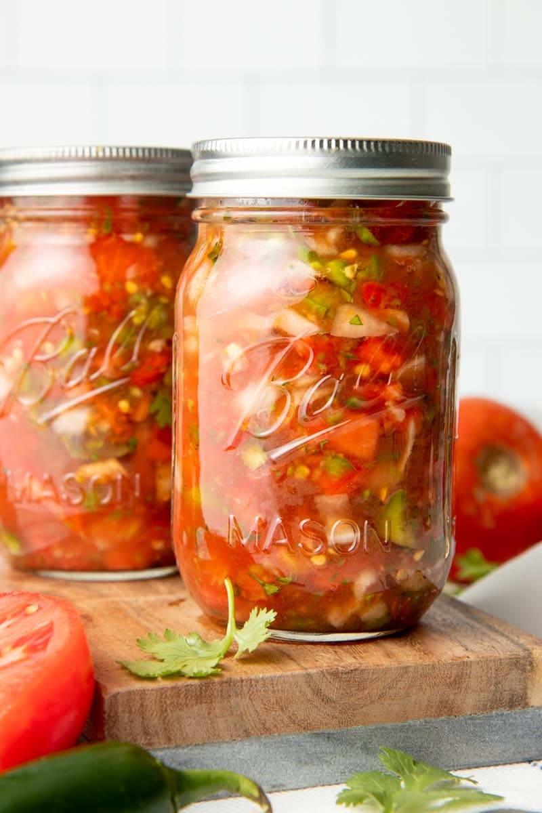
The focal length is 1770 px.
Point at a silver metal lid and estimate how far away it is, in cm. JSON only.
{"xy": [320, 169], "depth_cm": 46.4}
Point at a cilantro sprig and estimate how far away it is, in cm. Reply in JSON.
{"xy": [199, 649], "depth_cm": 47.0}
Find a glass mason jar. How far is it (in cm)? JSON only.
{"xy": [315, 383], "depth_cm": 47.2}
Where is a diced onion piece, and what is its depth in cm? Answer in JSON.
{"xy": [358, 324], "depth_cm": 47.0}
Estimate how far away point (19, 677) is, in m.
0.425
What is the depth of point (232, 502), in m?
0.485
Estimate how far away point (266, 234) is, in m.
0.476
